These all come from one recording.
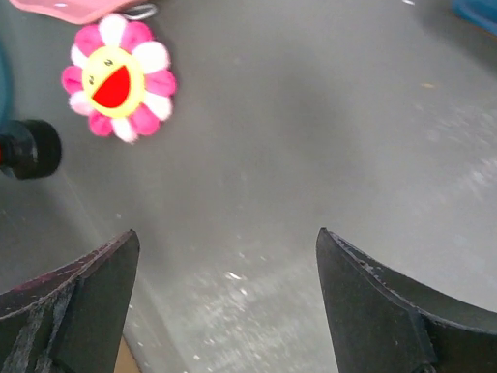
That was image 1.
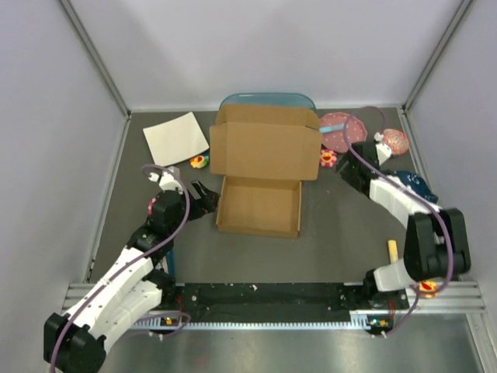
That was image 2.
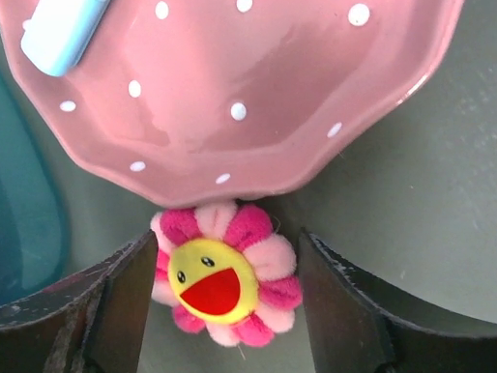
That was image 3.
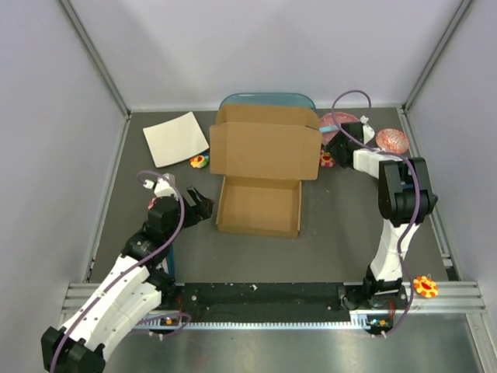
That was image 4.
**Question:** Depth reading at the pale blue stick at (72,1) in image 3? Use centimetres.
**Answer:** Its depth is about 14.6 cm.

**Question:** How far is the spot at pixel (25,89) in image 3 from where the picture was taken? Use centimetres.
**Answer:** That's 16.5 cm.

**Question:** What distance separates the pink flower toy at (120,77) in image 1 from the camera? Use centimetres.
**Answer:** The depth is 21.2 cm.

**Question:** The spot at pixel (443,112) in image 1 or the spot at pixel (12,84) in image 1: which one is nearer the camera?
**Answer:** The spot at pixel (443,112) in image 1 is closest.

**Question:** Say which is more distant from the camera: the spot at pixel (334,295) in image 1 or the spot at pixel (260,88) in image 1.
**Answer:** Looks like the spot at pixel (260,88) in image 1.

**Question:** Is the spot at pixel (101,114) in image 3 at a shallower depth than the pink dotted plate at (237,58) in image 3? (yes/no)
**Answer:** no

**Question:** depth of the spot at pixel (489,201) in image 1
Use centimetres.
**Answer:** Somewhere near 18.0 cm.

